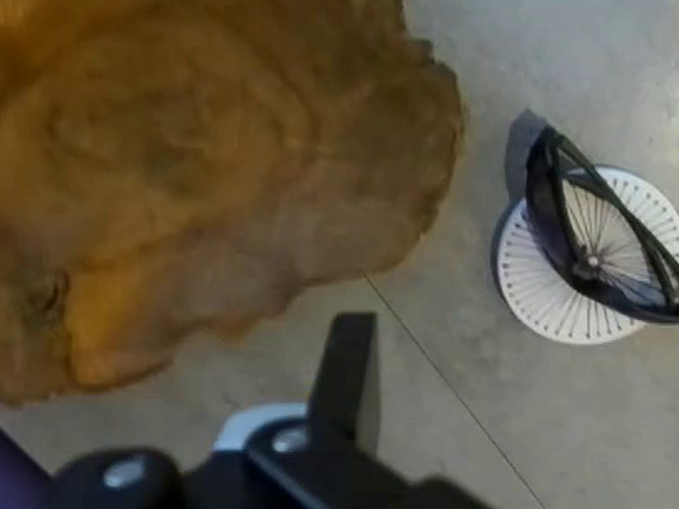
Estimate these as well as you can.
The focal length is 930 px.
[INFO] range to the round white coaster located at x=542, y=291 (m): 0.504
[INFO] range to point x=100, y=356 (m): 0.514
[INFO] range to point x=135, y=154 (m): 0.495
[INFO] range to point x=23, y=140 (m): 0.491
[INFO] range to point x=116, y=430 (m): 0.553
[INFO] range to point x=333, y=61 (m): 0.464
